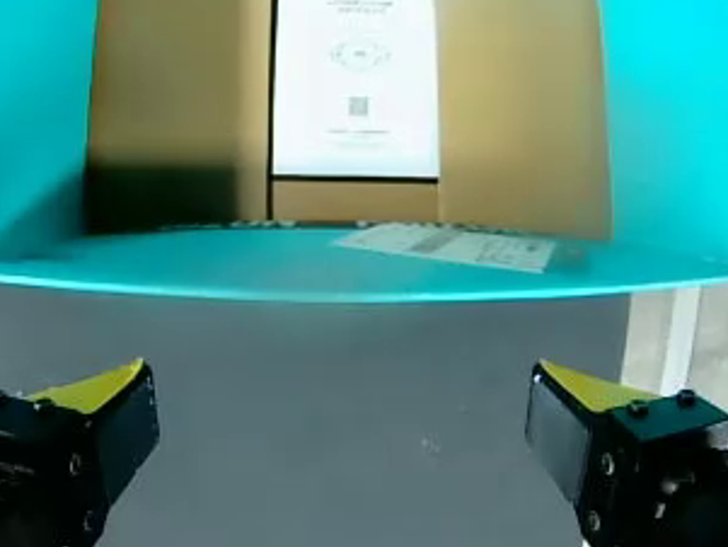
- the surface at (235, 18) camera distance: 0.316 meters
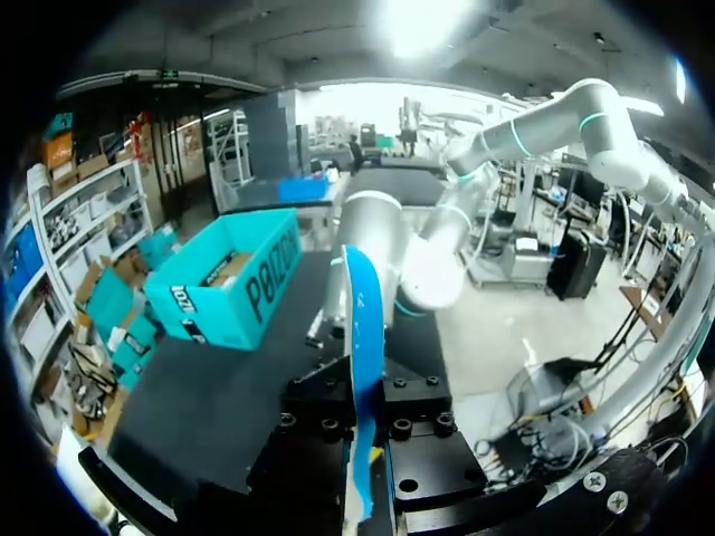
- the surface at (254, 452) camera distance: 0.256 meters
